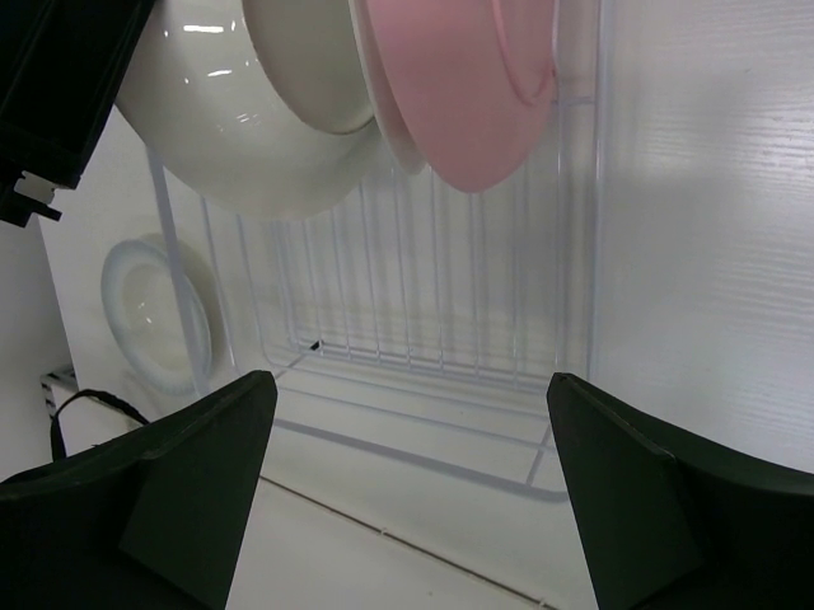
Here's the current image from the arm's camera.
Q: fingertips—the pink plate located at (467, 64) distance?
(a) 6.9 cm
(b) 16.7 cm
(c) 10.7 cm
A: (c) 10.7 cm
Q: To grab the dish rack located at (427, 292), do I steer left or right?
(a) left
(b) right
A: (b) right
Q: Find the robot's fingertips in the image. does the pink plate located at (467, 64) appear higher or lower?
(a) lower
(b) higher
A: (b) higher
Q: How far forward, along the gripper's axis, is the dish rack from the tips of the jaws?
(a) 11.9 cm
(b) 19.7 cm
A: (b) 19.7 cm
